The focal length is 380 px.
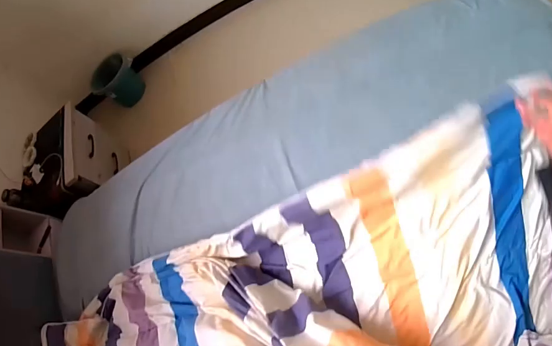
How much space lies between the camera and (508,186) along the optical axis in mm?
669

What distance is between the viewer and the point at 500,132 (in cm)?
60.2

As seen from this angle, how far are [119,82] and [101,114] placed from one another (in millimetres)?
229

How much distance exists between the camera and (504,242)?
705mm

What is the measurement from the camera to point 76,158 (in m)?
1.428

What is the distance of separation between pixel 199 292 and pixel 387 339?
0.487 meters

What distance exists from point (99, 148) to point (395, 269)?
1.357 m

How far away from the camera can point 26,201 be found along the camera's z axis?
137.2cm

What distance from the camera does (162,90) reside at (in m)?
2.088

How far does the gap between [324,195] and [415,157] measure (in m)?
0.191

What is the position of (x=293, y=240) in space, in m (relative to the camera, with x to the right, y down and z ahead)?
(0.041, 0.160, 0.907)

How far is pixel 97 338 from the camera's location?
1.028 meters

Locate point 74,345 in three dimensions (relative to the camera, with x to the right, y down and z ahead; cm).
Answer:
(-66.3, 49.6, 100.4)

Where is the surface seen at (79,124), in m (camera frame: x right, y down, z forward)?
(-0.866, -0.246, 1.527)

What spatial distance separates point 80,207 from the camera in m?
1.328

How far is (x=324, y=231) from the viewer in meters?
0.860
